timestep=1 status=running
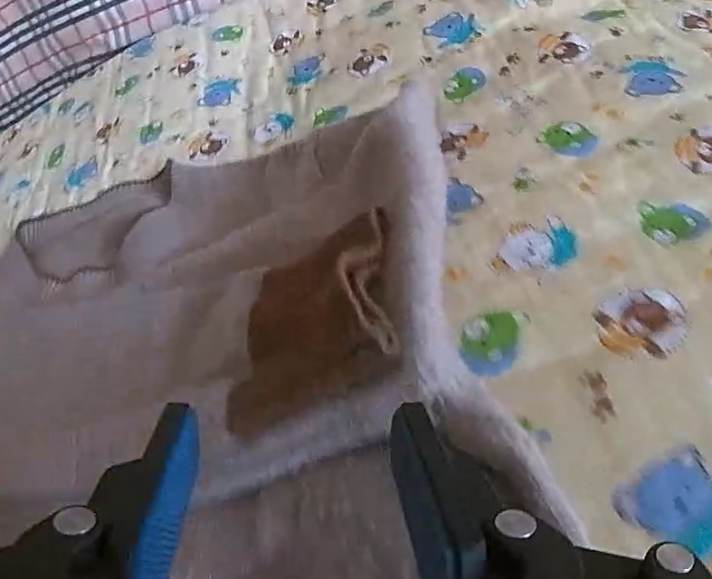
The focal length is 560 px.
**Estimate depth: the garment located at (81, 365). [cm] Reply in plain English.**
In camera coordinates, the garment located at (81, 365) has a depth of 24.2 cm.

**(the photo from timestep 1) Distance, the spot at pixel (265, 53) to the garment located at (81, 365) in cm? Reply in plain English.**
A straight line from the spot at pixel (265, 53) to the garment located at (81, 365) would be 29.8 cm long.

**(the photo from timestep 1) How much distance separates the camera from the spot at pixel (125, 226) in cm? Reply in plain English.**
The distance from the camera to the spot at pixel (125, 226) is 33.7 cm.

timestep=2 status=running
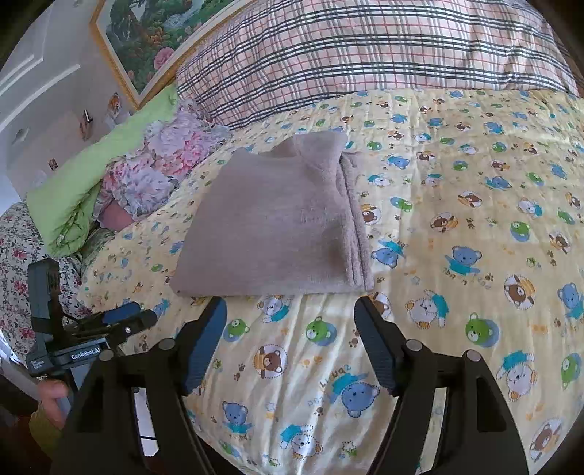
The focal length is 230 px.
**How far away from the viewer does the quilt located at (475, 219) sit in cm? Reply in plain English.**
The quilt located at (475, 219) appears at a camera distance of 16.8 cm.

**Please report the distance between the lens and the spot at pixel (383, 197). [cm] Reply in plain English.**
From the viewpoint of this photo, the spot at pixel (383, 197) is 25.7 cm away.

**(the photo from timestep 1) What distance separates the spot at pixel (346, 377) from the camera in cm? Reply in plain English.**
The photo places the spot at pixel (346, 377) at a depth of 17.3 cm.

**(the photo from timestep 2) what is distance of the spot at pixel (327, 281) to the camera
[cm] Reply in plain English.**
Looking through the camera, the spot at pixel (327, 281) is about 17.7 cm away.

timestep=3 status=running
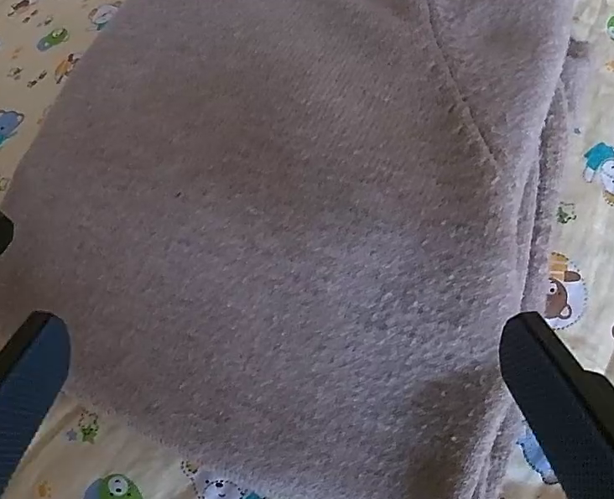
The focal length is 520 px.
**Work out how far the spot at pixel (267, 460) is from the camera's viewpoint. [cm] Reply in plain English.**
The scene depth at the spot at pixel (267, 460) is 15.4 cm.

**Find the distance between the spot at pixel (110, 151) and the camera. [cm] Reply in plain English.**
In camera coordinates, the spot at pixel (110, 151) has a depth of 18.5 cm.

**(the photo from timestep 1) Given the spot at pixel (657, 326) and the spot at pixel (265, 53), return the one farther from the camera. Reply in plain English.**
Of the pair the spot at pixel (657, 326) and the spot at pixel (265, 53), the one farther out is the spot at pixel (265, 53).

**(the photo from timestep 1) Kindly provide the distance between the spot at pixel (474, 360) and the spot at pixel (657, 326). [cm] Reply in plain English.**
Between the spot at pixel (474, 360) and the spot at pixel (657, 326), the distance is 6.4 cm.

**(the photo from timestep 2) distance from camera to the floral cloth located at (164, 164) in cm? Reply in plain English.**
The z-distance from the camera to the floral cloth located at (164, 164) is 58.5 cm.

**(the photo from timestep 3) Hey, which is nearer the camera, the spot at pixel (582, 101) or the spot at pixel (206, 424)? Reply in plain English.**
When the spot at pixel (582, 101) and the spot at pixel (206, 424) are compared by distance to the camera, the closer is the spot at pixel (206, 424).

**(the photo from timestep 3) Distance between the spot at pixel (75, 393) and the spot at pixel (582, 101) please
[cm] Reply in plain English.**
Between the spot at pixel (75, 393) and the spot at pixel (582, 101), the distance is 26.0 cm.

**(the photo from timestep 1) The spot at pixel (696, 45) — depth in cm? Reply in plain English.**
From the lens, the spot at pixel (696, 45) is about 23.9 cm away.

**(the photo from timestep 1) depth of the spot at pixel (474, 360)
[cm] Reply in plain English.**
Seen from the camera, the spot at pixel (474, 360) lies at a depth of 18.7 cm.

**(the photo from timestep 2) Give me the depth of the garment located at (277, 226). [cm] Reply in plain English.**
The garment located at (277, 226) lies at roughly 21.6 cm from the camera.

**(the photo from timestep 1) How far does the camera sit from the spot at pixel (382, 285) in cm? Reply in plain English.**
Relative to the camera, the spot at pixel (382, 285) sits at a depth of 18.5 cm.

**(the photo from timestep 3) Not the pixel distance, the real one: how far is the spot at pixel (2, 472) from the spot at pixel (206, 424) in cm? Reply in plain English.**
Taking depth into account, the spot at pixel (2, 472) and the spot at pixel (206, 424) are 9.2 cm apart.

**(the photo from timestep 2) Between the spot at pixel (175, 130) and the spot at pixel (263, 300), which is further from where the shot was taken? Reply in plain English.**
Depth comparison of the spot at pixel (263, 300) and the spot at pixel (175, 130): the farther is the spot at pixel (175, 130).

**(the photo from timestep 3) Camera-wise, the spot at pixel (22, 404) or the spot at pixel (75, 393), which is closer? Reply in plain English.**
Between the spot at pixel (22, 404) and the spot at pixel (75, 393), the lens is nearest to the spot at pixel (22, 404).

